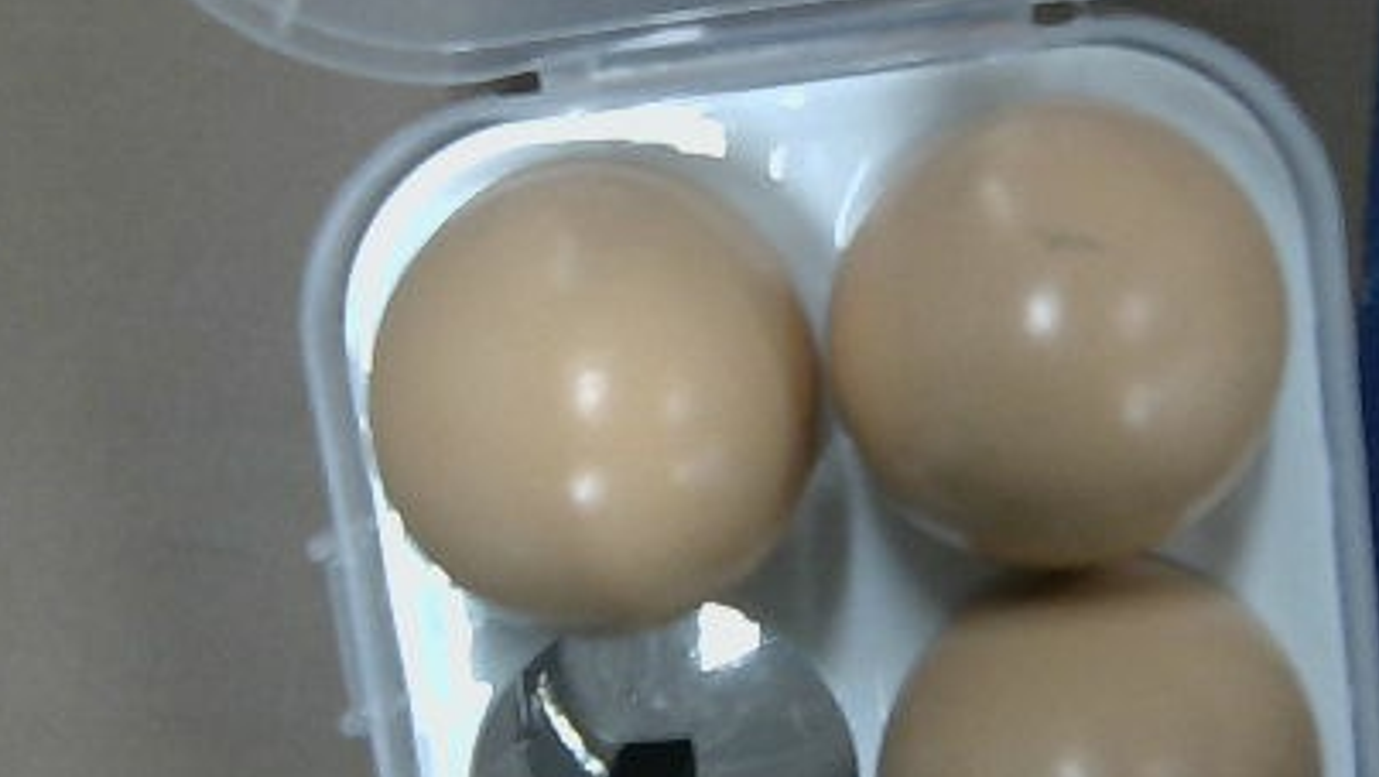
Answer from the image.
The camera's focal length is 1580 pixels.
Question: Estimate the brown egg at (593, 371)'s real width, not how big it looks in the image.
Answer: 3.9 cm

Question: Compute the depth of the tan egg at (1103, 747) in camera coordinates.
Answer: 13.7 cm

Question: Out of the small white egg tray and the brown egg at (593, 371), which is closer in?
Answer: the brown egg

